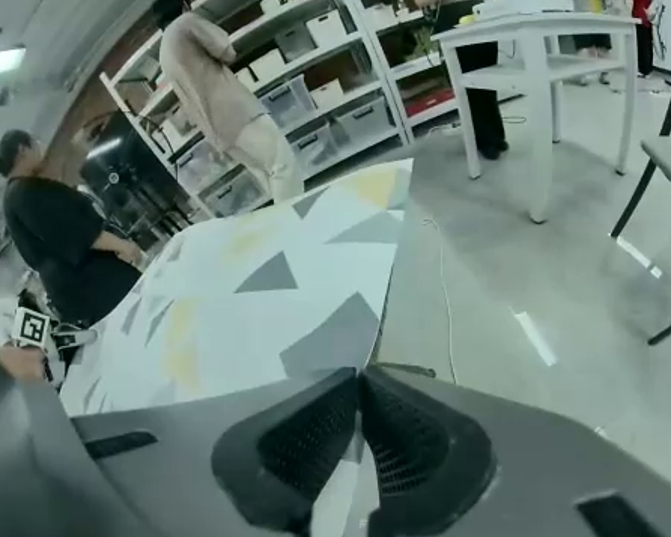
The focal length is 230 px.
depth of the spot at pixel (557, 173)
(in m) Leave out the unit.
0.82
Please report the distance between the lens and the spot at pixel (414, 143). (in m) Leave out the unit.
1.76
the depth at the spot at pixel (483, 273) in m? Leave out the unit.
0.76
